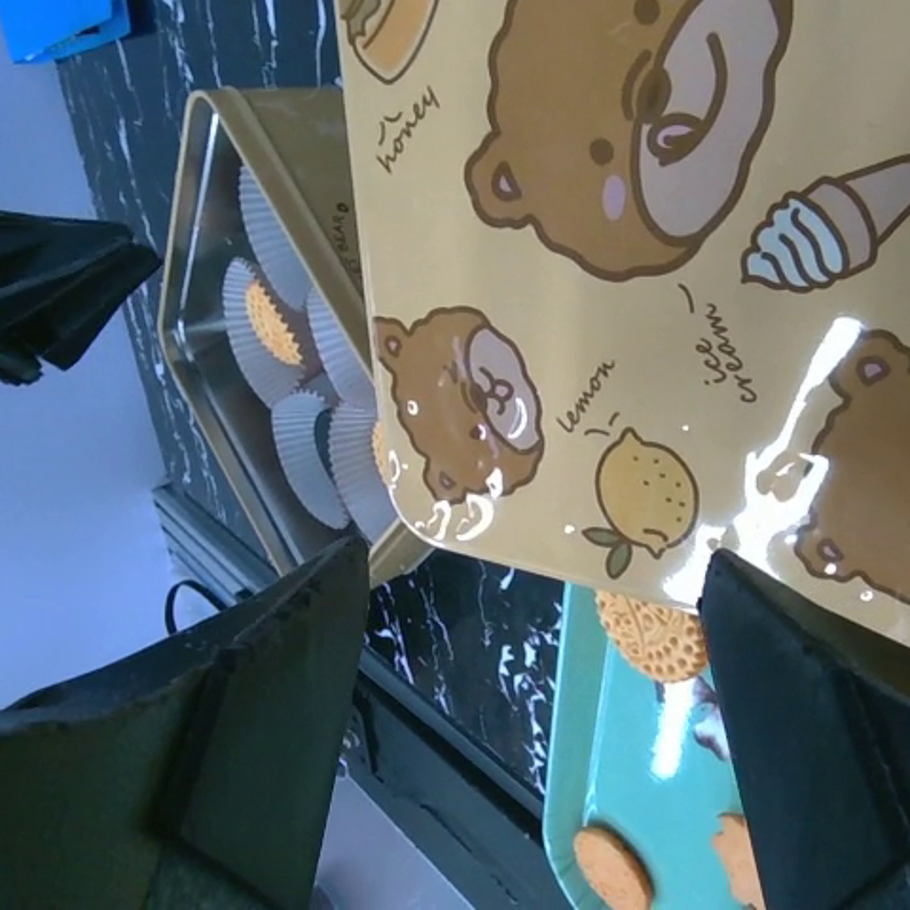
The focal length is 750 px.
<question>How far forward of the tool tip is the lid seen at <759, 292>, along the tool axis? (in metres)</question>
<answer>The lid seen at <759, 292>: 0.052 m.</answer>
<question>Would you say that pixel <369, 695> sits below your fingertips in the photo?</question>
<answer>Yes.</answer>
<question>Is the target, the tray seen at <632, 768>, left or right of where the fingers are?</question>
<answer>Right, that's it.</answer>
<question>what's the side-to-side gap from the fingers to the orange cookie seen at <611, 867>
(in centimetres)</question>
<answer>3.6 cm to the right.</answer>
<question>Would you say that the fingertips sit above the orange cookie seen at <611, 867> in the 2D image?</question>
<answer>Yes.</answer>
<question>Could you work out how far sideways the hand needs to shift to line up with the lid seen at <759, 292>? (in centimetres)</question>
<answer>Roughly 5.1 cm to the right for the lid seen at <759, 292>.</answer>
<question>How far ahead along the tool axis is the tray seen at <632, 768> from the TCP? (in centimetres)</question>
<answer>The tray seen at <632, 768> is 2.0 cm ahead.</answer>
